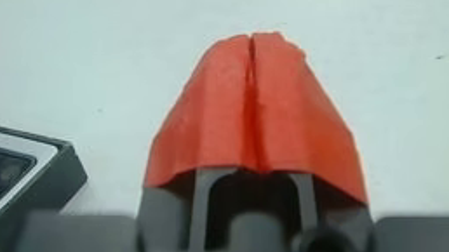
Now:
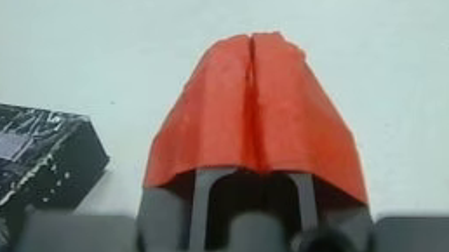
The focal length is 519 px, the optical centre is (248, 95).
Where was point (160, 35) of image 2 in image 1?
[151, 39]
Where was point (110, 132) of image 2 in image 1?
[99, 138]
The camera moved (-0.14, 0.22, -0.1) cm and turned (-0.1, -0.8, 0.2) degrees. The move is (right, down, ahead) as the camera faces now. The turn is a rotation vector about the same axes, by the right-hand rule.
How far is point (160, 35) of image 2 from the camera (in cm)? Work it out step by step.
Same point in image 1: (151, 39)
Lens distortion: small
Without the rotation = (151, 39) rotated by (0.1, 0.8, -0.2) degrees = (158, 39)
Parallax in y = 39 − 35 = 4 px, too small to triangulate
Estimated depth ≈ 31.3 cm
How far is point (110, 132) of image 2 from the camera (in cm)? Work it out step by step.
Same point in image 1: (99, 138)
Lens distortion: small
Without the rotation = (99, 138) rotated by (0.1, 0.8, -0.2) degrees = (107, 137)
Parallax in y = 137 − 132 = 5 px, too small to triangulate
Estimated depth ≈ 24.1 cm
